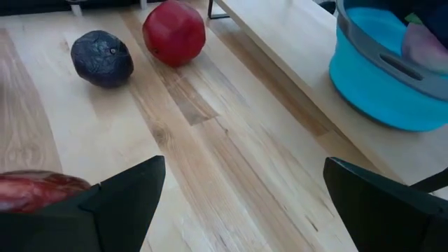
the pink fruit at pixel 428,46/the blue bowl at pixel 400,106 closer to jaws:
the blue bowl
